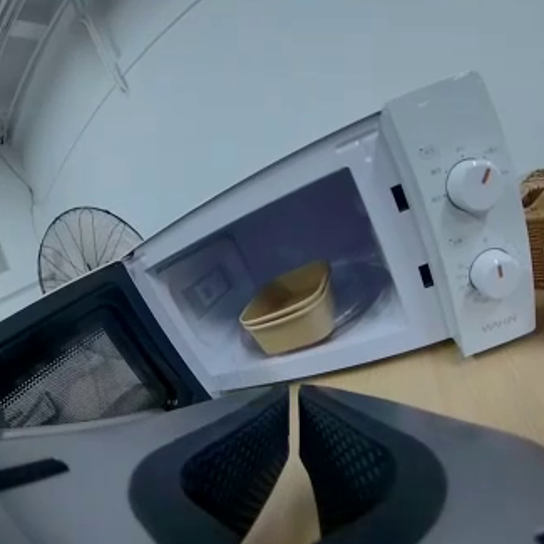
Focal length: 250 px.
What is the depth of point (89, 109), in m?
1.31
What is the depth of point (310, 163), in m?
0.23
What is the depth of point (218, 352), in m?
0.38
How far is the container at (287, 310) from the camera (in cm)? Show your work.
Physical span ≈ 11.7 cm
Opposite edges: (244, 330), (331, 296)
Apparent span = √((331 − 244)² + (330 − 296)²) = 93 px
Depth = focal length × physical span / apparent span = 250 × 11.7 / 93 = 31.5 cm
